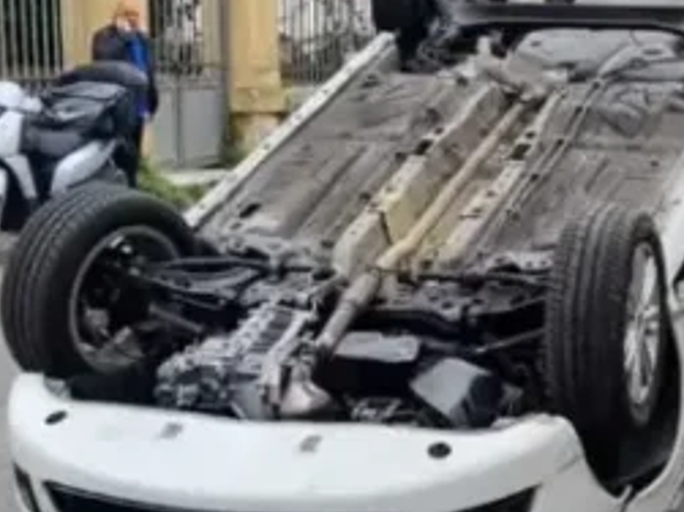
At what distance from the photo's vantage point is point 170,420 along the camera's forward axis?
4.73 m

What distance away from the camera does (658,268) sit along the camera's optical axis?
4.82 meters

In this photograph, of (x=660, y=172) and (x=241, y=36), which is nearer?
(x=660, y=172)

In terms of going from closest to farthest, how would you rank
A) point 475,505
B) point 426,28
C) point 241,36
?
1. point 475,505
2. point 426,28
3. point 241,36

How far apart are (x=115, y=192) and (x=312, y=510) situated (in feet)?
4.81

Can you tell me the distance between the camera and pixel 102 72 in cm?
1231

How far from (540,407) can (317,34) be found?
49.3 feet

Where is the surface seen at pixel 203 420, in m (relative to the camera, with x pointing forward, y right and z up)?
(4.69, -0.35, -0.42)

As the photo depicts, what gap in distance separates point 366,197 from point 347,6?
554 inches

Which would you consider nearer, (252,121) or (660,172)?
(660,172)

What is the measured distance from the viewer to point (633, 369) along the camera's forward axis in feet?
15.2

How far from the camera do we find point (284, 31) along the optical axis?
19127mm

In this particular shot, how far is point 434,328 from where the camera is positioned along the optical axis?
4939 mm

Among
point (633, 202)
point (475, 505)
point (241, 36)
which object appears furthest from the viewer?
point (241, 36)

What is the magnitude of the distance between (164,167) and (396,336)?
1155 centimetres

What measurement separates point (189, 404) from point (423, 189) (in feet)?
3.96

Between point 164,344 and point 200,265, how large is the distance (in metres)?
0.33

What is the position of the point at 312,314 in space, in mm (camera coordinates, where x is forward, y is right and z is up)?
(5109, -82, -165)

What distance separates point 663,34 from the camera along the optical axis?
22.2ft

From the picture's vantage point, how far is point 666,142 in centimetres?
587

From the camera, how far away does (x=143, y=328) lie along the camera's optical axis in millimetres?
5409

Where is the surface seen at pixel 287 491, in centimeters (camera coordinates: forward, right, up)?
(436, -13, -57)

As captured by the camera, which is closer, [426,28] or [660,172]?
[660,172]
